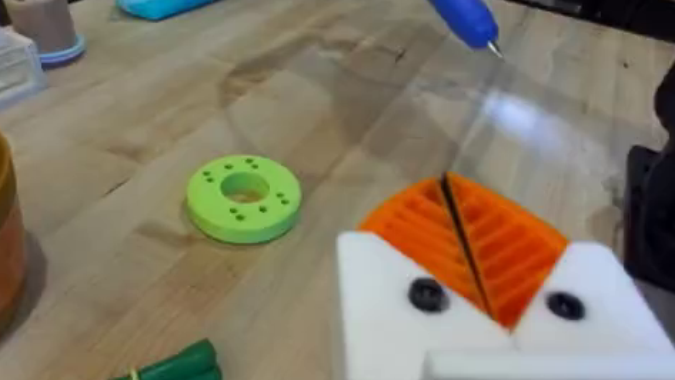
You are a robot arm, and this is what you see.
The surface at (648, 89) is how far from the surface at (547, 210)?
34.5 cm.

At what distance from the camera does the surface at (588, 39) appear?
79.8 cm.

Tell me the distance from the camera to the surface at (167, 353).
30.7 cm.

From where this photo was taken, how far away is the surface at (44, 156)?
42.5 cm.

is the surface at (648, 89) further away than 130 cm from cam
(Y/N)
N.

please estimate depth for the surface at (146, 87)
53.1 cm.

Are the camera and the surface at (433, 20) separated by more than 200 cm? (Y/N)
N.

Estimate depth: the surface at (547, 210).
46.2 cm.

